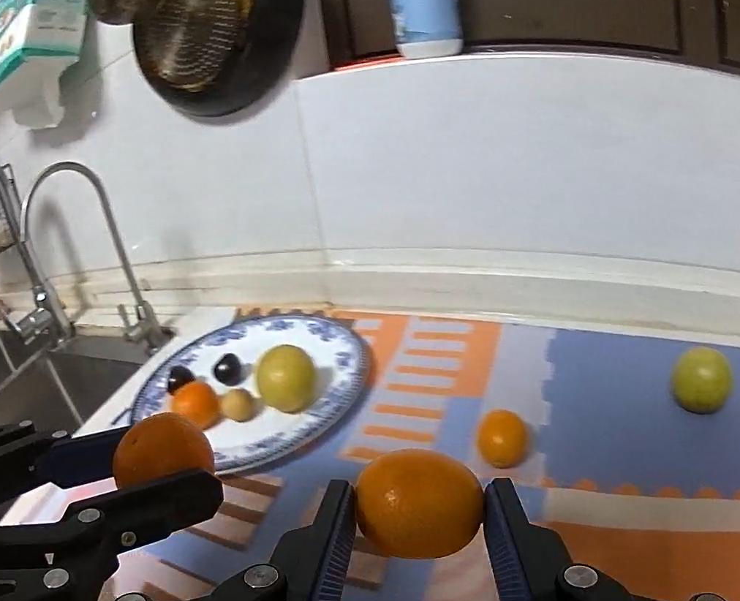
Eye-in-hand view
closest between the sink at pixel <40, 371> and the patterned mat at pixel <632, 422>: The patterned mat.
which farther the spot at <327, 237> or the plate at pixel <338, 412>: The spot at <327, 237>.
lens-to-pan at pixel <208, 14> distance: 0.35 metres.
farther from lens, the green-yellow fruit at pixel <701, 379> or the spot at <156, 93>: The spot at <156, 93>.
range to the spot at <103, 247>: 0.63 metres.
